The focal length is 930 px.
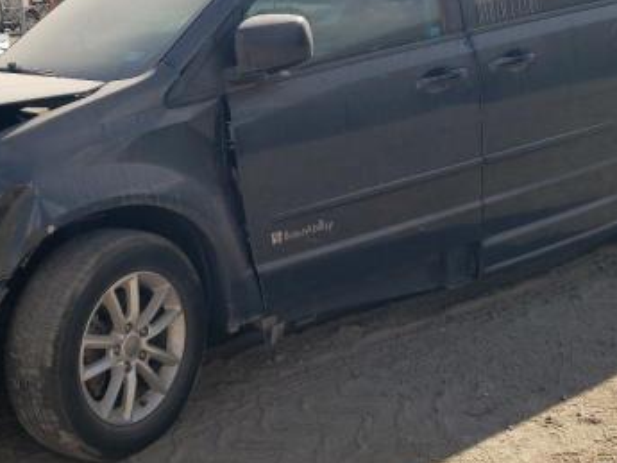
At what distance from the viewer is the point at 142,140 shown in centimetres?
321

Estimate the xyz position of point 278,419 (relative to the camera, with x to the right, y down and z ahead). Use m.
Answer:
(-0.12, 0.70, 3.54)

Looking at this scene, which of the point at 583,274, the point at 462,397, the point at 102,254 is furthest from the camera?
the point at 583,274

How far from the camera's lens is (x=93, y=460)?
10.5 feet

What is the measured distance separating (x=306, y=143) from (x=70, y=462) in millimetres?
1422

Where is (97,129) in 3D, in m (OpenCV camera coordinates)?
(-0.72, -0.35, 3.13)

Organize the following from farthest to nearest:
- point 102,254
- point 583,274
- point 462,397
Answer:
1. point 583,274
2. point 462,397
3. point 102,254

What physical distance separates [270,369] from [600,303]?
5.44 feet

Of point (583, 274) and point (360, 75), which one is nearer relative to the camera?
point (360, 75)

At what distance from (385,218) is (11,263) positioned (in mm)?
1541

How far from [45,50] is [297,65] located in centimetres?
122

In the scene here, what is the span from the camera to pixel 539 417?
11.5ft

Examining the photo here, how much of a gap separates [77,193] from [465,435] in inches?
62.8

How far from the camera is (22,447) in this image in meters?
3.40

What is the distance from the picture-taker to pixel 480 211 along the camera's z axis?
4129 mm

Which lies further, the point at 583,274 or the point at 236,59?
the point at 583,274

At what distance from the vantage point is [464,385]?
3753 millimetres

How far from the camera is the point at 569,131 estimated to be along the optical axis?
439 centimetres

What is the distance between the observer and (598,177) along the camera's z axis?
4.60m

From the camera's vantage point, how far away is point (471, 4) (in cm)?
403

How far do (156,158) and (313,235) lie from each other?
724 mm

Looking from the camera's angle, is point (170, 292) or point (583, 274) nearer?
point (170, 292)

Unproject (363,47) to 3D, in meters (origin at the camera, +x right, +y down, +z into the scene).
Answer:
(0.22, -0.74, 3.74)
